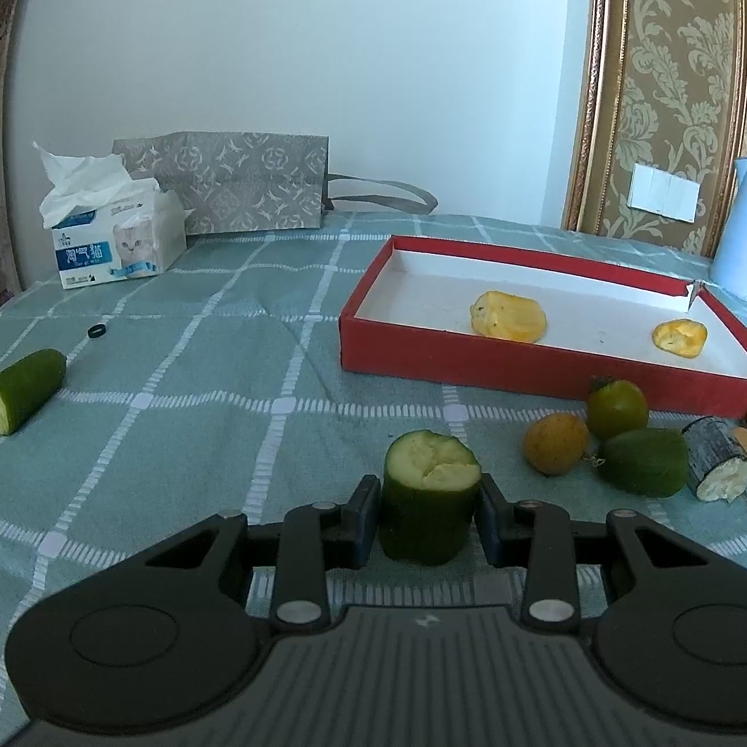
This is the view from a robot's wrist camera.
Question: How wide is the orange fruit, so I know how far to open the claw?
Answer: 3.2 centimetres

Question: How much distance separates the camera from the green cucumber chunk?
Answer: 12.9 centimetres

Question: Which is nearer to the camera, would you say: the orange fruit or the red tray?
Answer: the orange fruit

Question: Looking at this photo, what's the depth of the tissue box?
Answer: 32.1 centimetres

